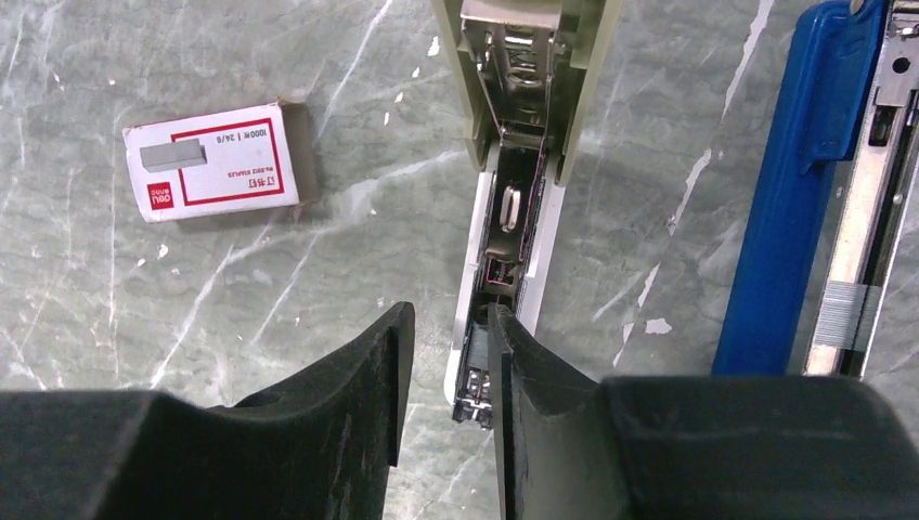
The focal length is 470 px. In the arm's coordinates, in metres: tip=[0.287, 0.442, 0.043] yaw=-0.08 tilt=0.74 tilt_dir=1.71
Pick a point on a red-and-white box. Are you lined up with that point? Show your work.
Red-and-white box: at (221, 173)
Where the gripper would land, going straight down: (454, 311)
Gap right in the image ~ -0.090 m
Gap up in the image ~ 0.046 m
Image right, in the arm's axes = (cos(yaw), sin(yaw)) = (cos(-0.08), sin(-0.08)) = (0.997, -0.080)
Image up, in the arm's axes = (-sin(yaw), cos(yaw)) = (0.080, 0.997)
Move = gap right * image right + gap up * image up = -0.090 * (0.997, -0.080) + 0.046 * (0.080, 0.997) = (-0.086, 0.053) m
Target = tip + move = (0.287, 0.442) + (-0.086, 0.053) = (0.201, 0.495) m
Distance to move = sqrt((-0.086)**2 + 0.053**2) = 0.101 m
Lined up (within 0.02 m)? 0.101 >= 0.02, so no
